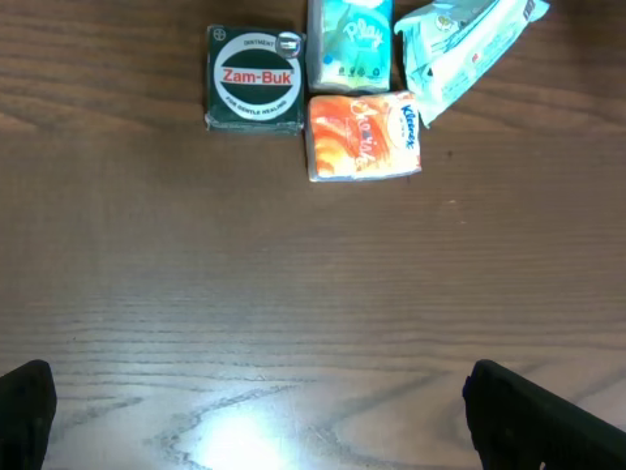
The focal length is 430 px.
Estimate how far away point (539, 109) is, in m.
0.321
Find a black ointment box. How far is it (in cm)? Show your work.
Pixel: (256, 80)
Edge pixels: (254, 131), (257, 30)
Size in pixels = √((257 - 254)² + (131 - 30)²) = 101 px
True size ≈ 6.5 cm
Distance from the camera = focal length × true size / size in pixels = 430 × 6.5 / 101 = 27.7 cm
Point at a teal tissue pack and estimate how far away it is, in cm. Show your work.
Pixel: (348, 28)
Edge pixels: (308, 47), (391, 47)
Size in pixels = 391 - 308 = 83 px
True size ≈ 5.3 cm
Distance from the camera = focal length × true size / size in pixels = 430 × 5.3 / 83 = 27.5 cm
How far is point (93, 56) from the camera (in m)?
0.280
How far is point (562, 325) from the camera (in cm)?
32.9
